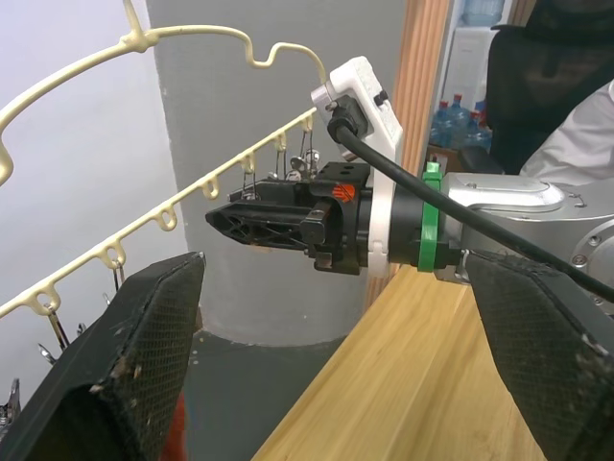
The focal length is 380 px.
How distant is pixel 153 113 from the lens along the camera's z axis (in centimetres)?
95.5

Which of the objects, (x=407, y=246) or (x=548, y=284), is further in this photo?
(x=407, y=246)

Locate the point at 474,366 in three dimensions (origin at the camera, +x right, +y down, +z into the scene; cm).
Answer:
(18.8, 15.1, 41.0)

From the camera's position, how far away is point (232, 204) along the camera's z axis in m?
0.22

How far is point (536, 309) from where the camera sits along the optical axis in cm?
7.2

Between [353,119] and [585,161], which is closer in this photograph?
[353,119]

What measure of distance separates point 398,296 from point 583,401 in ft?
1.51

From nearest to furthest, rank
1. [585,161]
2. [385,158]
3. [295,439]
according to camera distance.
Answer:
[385,158]
[295,439]
[585,161]

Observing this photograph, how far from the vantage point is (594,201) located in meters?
0.18

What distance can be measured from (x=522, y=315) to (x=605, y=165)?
102.5 cm

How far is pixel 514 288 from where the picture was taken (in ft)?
0.26

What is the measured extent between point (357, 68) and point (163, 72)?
34.55 inches

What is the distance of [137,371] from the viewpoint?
0.208ft

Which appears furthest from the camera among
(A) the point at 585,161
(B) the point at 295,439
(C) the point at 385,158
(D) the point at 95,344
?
(A) the point at 585,161

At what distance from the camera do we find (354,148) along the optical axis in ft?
0.51

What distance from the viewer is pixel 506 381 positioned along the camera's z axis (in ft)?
0.28

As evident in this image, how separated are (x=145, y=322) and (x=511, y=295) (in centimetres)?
7.5

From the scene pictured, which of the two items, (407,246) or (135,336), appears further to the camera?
(407,246)

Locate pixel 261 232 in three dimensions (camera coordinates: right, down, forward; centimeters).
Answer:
(-2.5, 0.2, 22.3)

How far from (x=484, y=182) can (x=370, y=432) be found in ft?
0.86

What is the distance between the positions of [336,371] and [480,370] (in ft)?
0.52

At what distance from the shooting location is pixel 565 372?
64mm

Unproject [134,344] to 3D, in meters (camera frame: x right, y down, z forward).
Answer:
(-0.028, 0.019, 0.063)
